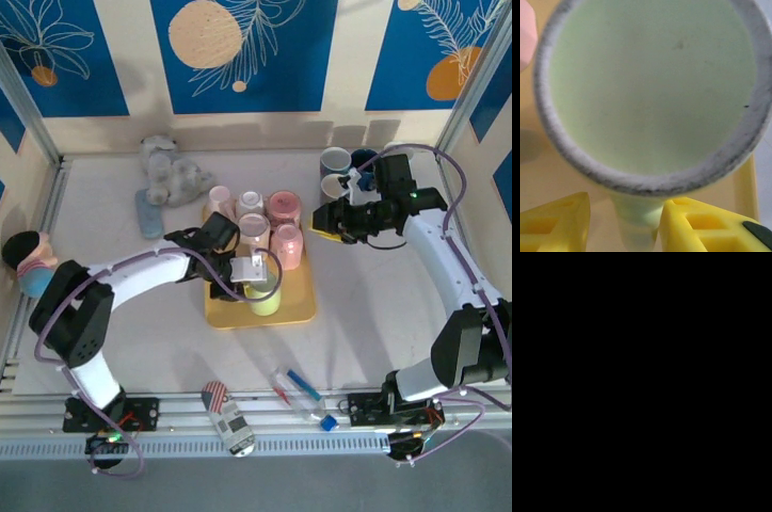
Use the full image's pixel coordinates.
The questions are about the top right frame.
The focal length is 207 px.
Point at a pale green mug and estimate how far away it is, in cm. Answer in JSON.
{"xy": [656, 84], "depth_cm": 5.2}
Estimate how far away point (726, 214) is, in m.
0.07
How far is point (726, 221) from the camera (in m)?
0.06
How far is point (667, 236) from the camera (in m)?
0.07
